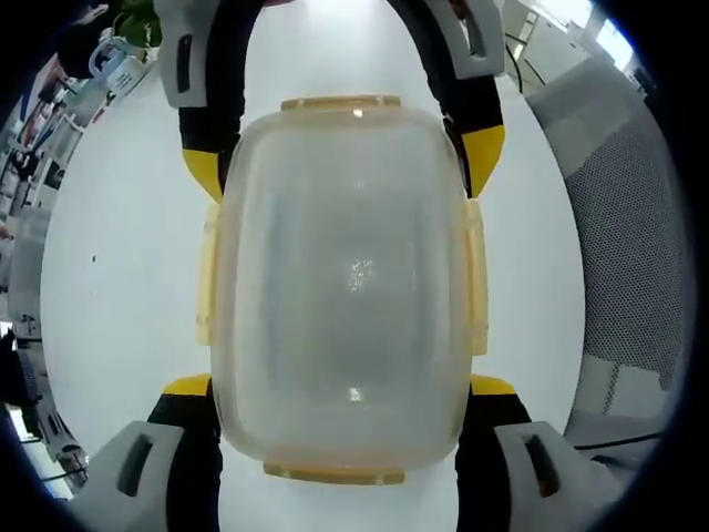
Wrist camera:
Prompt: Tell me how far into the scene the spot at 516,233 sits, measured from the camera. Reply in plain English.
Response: From the viewpoint of this photo, the spot at 516,233 is 15.8 cm away.

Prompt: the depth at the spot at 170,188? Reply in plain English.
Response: The spot at 170,188 appears at a camera distance of 18.9 cm.

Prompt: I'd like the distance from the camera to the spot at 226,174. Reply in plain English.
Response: In camera coordinates, the spot at 226,174 has a depth of 10.5 cm.

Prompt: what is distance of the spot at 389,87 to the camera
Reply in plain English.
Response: In this image, the depth of the spot at 389,87 is roughly 19.0 cm.

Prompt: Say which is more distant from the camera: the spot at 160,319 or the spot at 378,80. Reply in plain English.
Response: For the spot at 160,319 versus the spot at 378,80, the deeper object is the spot at 378,80.

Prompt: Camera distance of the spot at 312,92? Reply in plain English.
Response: The depth of the spot at 312,92 is 19.4 cm.

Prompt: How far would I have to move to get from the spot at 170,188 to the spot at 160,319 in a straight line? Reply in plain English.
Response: The 3D distance between the spot at 170,188 and the spot at 160,319 comes to 13.8 cm.

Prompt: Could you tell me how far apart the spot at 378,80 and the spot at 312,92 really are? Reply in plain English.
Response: The direct distance between the spot at 378,80 and the spot at 312,92 works out to 7.2 cm.

